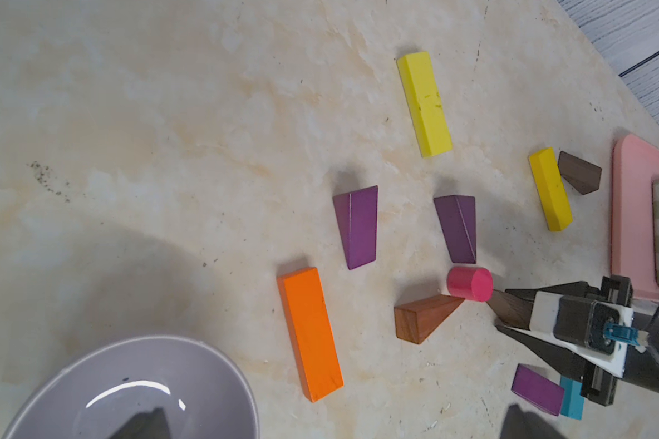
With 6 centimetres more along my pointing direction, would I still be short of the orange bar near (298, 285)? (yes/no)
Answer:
Yes.
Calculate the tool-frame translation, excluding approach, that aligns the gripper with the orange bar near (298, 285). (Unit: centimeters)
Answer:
Left: 1.9 centimetres, then down: 8.2 centimetres.
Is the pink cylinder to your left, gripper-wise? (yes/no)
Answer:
No.
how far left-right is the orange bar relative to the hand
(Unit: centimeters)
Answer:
Left: 1.9 centimetres.
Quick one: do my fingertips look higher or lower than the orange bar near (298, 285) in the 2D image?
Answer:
Lower.
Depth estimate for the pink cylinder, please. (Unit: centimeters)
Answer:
34.1 centimetres.
